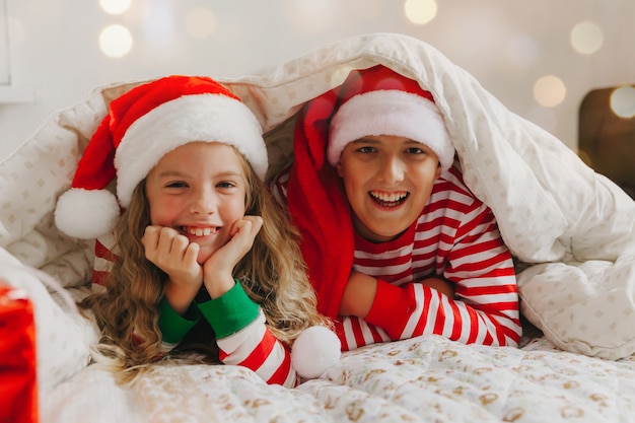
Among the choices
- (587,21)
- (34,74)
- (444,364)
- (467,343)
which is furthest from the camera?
(587,21)

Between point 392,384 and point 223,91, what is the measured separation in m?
0.54

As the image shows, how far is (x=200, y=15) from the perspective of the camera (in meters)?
1.48

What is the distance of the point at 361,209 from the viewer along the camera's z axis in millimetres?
1090

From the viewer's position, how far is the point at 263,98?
1.09 m

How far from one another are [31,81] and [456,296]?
1.01 m

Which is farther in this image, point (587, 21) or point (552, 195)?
point (587, 21)

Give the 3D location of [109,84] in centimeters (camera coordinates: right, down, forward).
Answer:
(-36, -22, 108)

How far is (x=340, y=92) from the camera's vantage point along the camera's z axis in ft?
3.70

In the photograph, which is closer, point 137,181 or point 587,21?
point 137,181

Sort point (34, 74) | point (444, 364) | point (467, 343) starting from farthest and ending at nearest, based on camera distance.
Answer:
point (34, 74) → point (467, 343) → point (444, 364)

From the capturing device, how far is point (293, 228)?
1.08m

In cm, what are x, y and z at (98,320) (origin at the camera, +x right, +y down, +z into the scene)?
(-33, 17, 95)

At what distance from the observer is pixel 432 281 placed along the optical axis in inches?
45.6

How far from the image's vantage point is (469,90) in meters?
1.06

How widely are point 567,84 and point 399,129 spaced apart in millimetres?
1141

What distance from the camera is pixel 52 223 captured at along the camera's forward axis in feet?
3.43

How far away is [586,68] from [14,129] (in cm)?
162

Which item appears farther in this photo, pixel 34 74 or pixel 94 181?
pixel 34 74

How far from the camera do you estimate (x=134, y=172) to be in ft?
3.12

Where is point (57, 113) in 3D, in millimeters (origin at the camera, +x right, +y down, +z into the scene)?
(-432, -163, 1032)

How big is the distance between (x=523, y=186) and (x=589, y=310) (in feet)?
0.75

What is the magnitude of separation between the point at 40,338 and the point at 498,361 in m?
0.60
